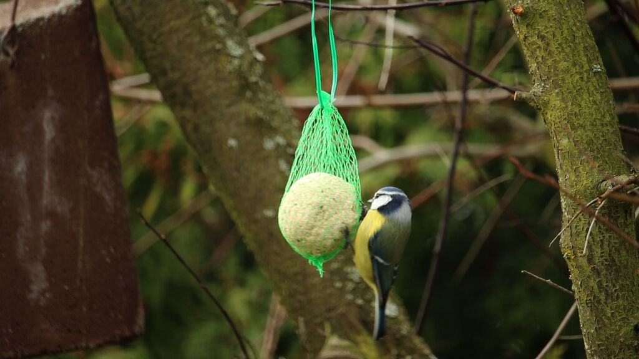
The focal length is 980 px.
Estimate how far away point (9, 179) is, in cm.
76.6
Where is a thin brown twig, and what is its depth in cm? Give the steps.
Pixel: (197, 280)
Opposite edges: (138, 208), (248, 358)
Span in the image = sqrt((248 - 138)^2 + (358 - 208)^2) = 186 px
Actual span ≈ 13.5 cm
Depth = focal length * actual span / span in the image = 980 * 13.5 / 186 = 71.1 cm
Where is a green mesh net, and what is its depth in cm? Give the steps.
Pixel: (321, 189)
Opposite edges: (320, 273), (329, 96)
Span in the image = sqrt((329 - 320)^2 + (273 - 96)^2) = 177 px
Actual span ≈ 13.0 cm
Depth = focal length * actual span / span in the image = 980 * 13.0 / 177 = 72.0 cm
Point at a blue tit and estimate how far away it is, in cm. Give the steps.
Pixel: (382, 246)
Opposite edges: (372, 336), (389, 187)
Span in the image = sqrt((389 - 372)^2 + (336 - 187)^2) = 150 px
Actual span ≈ 11.4 cm
Depth = focal length * actual span / span in the image = 980 * 11.4 / 150 = 74.5 cm
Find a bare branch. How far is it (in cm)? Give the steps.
Pixel: (450, 177)
Opposite edges: (417, 331), (476, 4)
Span in the image = sqrt((476 - 417)^2 + (331 - 4)^2) = 332 px
Actual span ≈ 28.8 cm
Depth = focal length * actual span / span in the image = 980 * 28.8 / 332 = 85.0 cm
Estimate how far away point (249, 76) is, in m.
0.81
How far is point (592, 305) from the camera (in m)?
0.59
